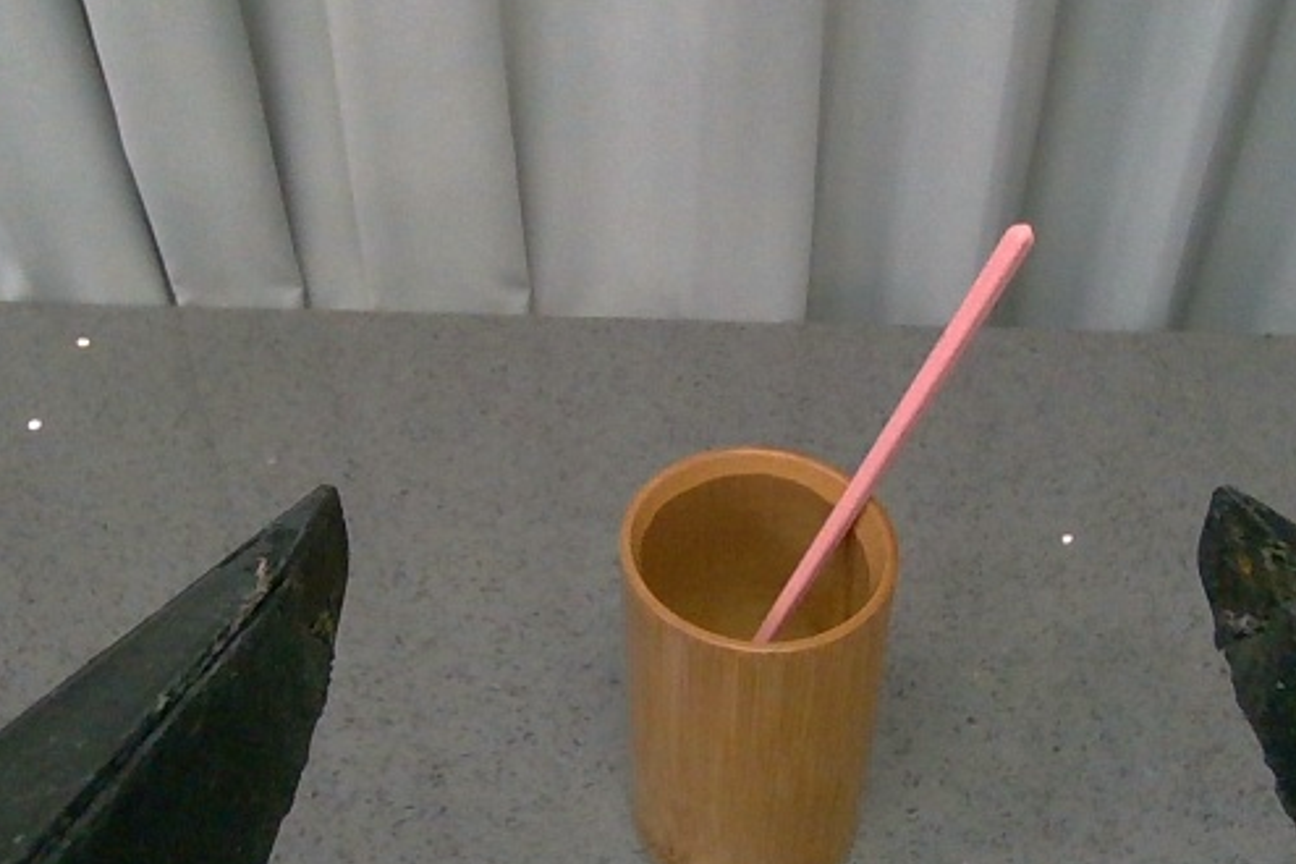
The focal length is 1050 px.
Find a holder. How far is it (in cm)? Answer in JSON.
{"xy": [747, 768], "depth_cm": 30.1}
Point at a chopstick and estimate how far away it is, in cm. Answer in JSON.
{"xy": [904, 409], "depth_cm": 30.5}
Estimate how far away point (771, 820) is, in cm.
31.4
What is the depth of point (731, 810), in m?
0.31
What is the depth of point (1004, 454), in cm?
53.4
